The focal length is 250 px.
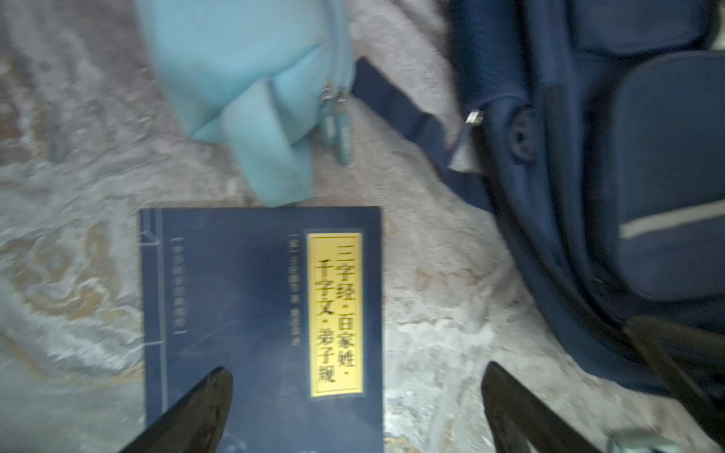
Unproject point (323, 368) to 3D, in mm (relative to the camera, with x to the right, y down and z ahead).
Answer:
(-19, 77, 155)

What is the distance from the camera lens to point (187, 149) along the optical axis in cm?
14.7

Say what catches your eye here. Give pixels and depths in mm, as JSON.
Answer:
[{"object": "book", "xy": [255, 313], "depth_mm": 148}]

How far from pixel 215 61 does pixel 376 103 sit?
0.333ft

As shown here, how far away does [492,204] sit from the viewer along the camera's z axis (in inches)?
7.57

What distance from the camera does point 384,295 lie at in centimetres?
18.1

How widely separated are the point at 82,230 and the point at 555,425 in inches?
8.32

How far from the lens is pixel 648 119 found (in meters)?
0.17

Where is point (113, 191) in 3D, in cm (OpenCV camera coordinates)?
(-13.1, -2.1, 13.7)

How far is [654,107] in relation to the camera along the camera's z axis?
0.17 m

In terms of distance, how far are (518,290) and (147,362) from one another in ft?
0.85

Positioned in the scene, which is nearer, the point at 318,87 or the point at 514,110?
the point at 318,87

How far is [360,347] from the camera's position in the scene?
157 mm

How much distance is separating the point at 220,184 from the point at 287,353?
103mm

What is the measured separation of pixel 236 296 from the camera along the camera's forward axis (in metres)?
0.15

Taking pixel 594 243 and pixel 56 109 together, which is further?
pixel 594 243

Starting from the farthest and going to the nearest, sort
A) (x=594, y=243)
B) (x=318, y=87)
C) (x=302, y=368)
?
1. (x=594, y=243)
2. (x=302, y=368)
3. (x=318, y=87)

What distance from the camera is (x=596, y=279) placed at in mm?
183
